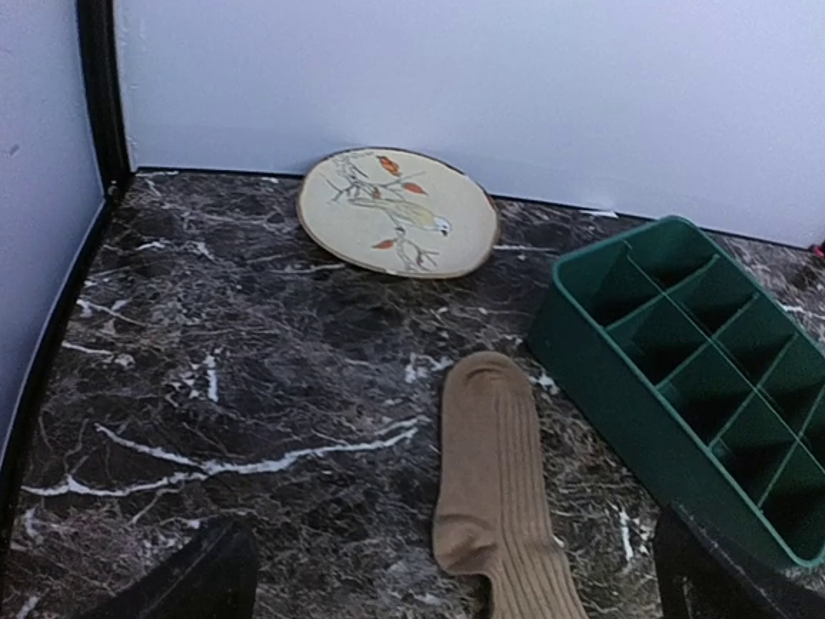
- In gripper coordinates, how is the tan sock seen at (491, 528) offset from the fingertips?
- The gripper should go 0.026 meters right, 0.174 meters down and 0.140 meters forward.
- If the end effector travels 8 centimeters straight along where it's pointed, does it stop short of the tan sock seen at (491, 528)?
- Yes
